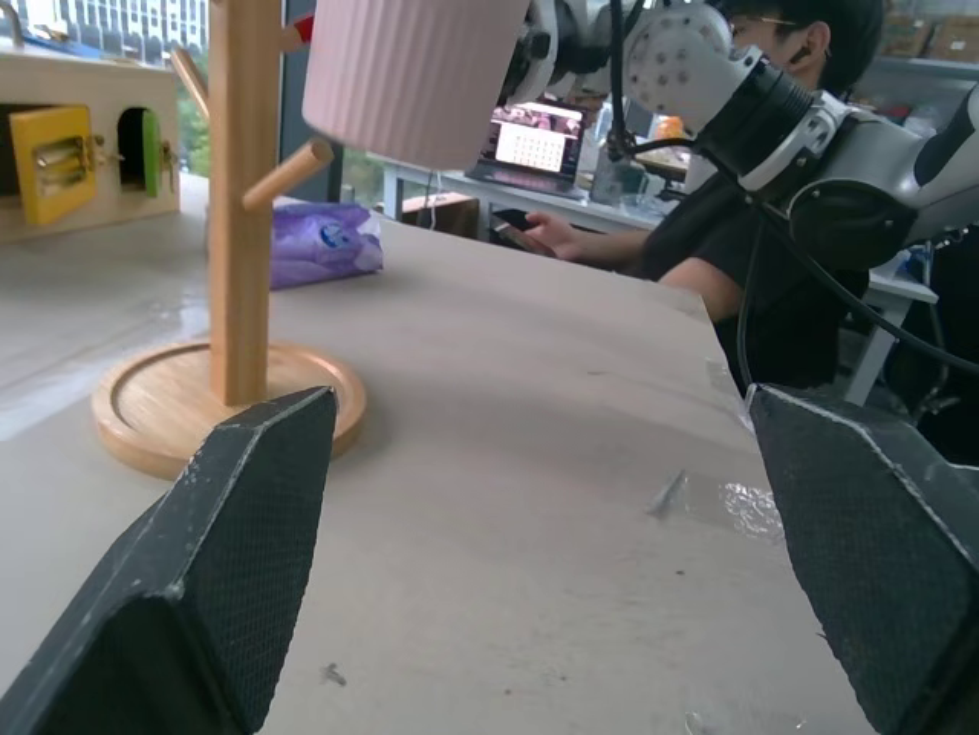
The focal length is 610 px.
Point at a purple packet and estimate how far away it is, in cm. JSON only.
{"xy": [321, 241], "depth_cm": 47.3}
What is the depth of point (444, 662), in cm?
19.5
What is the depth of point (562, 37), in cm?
30.2
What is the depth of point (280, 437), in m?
0.077
